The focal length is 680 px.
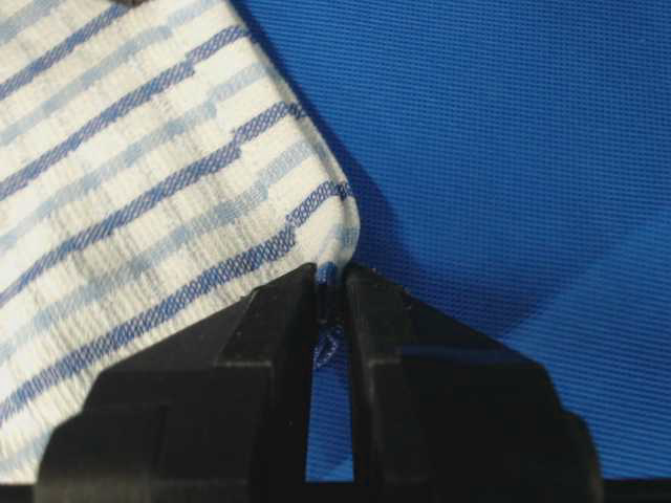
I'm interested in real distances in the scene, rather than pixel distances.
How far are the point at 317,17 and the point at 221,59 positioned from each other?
0.029 m

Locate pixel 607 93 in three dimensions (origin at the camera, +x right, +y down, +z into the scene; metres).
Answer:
(0.071, -0.043, 0.174)

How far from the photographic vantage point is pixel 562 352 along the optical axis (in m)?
0.164

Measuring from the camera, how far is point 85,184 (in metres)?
0.181

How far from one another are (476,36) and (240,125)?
67mm

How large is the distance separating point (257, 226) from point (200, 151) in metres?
0.026

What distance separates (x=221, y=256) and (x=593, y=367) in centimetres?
9.5

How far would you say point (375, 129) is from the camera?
179 millimetres

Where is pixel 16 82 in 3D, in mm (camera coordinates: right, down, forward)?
(-87, -50, 188)

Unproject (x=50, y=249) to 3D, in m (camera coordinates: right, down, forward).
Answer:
(-0.073, -0.003, 0.178)

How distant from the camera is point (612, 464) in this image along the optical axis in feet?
0.517

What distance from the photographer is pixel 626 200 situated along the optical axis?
169 mm

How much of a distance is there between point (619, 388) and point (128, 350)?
4.83 inches

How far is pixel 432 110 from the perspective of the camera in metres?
0.179

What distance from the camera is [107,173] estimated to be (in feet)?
0.594

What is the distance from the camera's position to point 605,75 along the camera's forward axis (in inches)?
6.90

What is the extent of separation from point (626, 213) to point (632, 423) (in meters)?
0.051

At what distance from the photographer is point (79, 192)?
0.181 m
